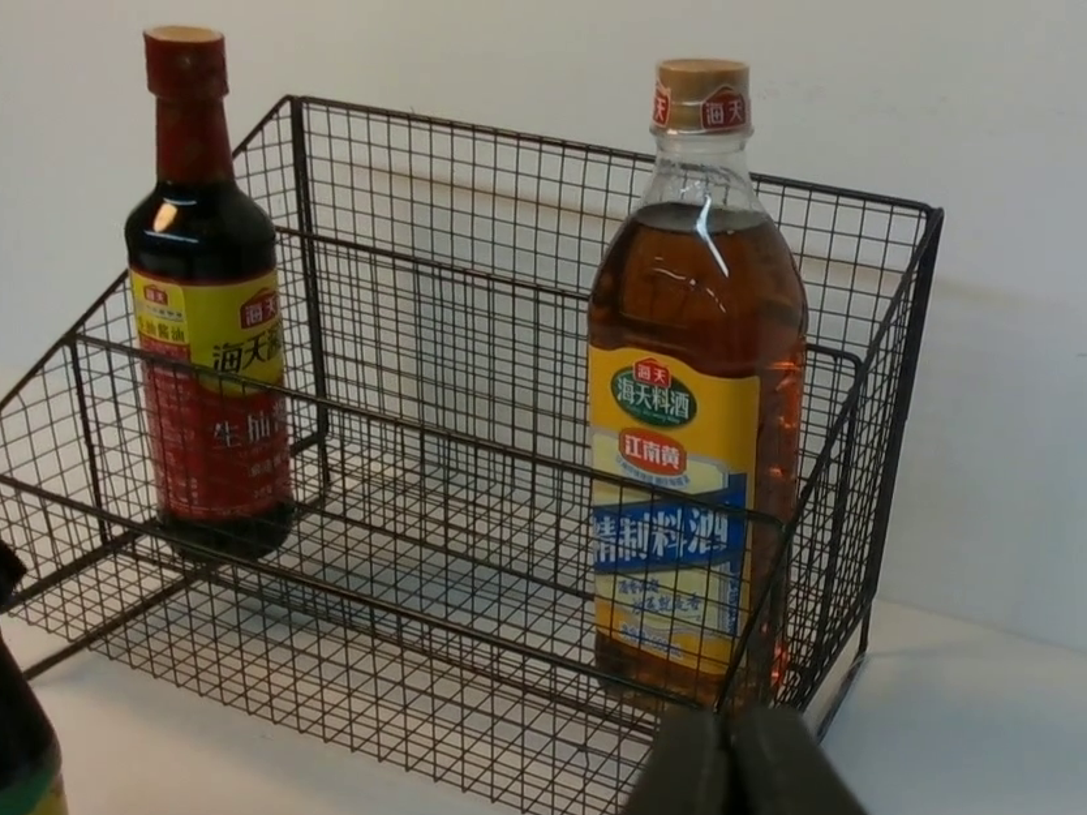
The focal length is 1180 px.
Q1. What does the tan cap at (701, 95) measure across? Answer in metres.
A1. 0.033 m

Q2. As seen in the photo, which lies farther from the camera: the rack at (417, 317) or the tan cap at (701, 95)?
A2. the rack

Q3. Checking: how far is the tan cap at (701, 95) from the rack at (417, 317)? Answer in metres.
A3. 0.349 m

